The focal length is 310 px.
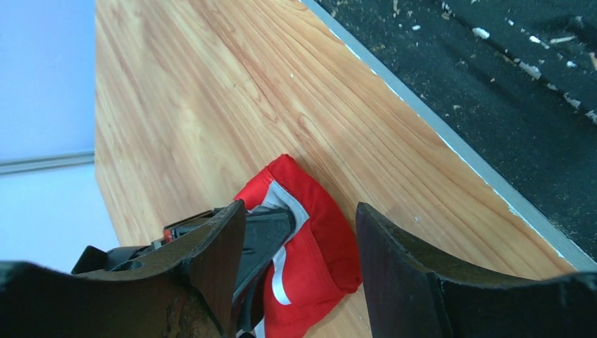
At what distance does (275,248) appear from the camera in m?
0.19

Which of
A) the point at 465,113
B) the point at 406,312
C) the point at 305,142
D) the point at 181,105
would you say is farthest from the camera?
the point at 181,105

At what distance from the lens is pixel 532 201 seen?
134 millimetres

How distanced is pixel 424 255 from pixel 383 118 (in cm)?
9.0

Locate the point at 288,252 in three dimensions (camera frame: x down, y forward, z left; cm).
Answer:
(5.2, 19.6, 1.0)

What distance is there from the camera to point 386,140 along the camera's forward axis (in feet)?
0.52

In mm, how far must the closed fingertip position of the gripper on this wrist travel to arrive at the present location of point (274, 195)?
43

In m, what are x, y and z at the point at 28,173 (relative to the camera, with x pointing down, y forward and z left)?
(0.004, 0.722, 0.661)

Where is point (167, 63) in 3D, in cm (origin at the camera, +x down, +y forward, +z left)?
(-12.3, 34.2, 15.5)

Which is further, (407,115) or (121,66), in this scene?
(121,66)

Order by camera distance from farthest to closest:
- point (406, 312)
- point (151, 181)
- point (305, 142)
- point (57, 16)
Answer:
point (57, 16) > point (151, 181) > point (305, 142) > point (406, 312)

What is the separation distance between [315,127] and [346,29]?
2.47 inches

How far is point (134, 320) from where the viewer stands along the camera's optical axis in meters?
0.05

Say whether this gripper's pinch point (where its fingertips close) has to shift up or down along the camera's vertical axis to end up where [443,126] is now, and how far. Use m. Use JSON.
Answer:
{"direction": "up", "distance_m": 0.040}

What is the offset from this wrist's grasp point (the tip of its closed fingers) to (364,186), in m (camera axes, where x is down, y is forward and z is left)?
(-0.009, 0.026, -0.036)

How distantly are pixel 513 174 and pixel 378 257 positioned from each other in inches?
3.22

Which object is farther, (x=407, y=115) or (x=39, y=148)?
(x=39, y=148)

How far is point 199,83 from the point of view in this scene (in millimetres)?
295

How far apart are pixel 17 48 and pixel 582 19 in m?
0.76

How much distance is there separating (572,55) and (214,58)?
245 millimetres

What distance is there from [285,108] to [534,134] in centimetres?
14.1

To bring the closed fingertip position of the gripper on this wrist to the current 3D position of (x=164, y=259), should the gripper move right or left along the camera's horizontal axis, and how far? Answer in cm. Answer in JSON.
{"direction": "left", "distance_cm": 3.4}

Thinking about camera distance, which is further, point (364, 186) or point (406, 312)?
point (364, 186)

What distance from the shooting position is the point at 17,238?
632mm

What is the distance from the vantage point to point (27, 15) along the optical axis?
509mm

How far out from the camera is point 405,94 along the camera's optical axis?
0.15 meters

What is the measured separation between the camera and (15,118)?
62.8 centimetres
